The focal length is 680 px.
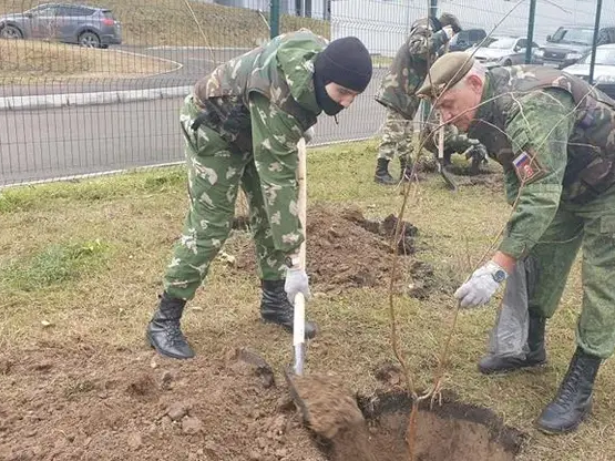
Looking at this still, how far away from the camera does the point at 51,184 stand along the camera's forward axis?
610 centimetres

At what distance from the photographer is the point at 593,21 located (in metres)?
14.5

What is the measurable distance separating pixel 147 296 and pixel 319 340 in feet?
3.69

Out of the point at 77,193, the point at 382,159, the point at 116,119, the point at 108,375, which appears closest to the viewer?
the point at 108,375

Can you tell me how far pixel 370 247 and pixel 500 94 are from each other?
2333 mm

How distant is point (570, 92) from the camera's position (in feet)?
8.15

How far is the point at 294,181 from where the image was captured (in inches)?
111

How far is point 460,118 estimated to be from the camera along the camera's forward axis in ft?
8.04

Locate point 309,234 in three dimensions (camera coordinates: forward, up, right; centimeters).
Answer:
(472, -3, 2)

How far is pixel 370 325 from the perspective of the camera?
3.75 m

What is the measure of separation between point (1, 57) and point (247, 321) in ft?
13.3

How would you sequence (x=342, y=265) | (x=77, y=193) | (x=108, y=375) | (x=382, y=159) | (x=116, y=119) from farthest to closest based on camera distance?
(x=116, y=119) → (x=382, y=159) → (x=77, y=193) → (x=342, y=265) → (x=108, y=375)

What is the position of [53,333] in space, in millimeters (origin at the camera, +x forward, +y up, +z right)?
(3552, -528, -1304)

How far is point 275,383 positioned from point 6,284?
197cm

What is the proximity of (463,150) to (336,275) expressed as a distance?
370 cm

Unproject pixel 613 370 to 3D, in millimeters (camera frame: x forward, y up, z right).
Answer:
(3339, -707, 1542)

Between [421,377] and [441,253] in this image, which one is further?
[441,253]

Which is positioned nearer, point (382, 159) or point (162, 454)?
point (162, 454)

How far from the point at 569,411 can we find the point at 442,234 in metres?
2.61

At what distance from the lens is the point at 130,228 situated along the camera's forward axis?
5072 mm

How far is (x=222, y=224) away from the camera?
10.5 feet

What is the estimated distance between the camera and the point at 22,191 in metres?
5.75

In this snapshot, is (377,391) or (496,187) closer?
(377,391)
